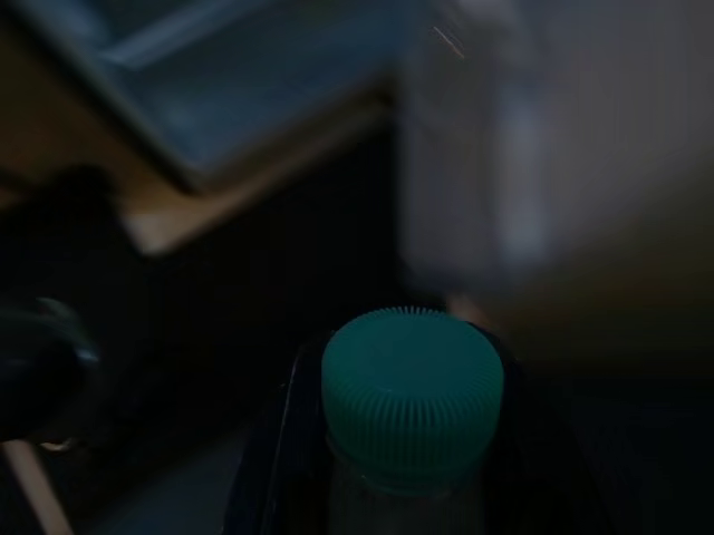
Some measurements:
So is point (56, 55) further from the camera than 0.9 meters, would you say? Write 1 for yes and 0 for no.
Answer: 0
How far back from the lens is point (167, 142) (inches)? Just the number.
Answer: 24.0
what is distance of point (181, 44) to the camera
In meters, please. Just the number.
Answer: 0.496
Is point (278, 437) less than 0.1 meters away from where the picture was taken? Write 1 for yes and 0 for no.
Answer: 1
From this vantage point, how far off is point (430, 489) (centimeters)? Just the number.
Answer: 6.5
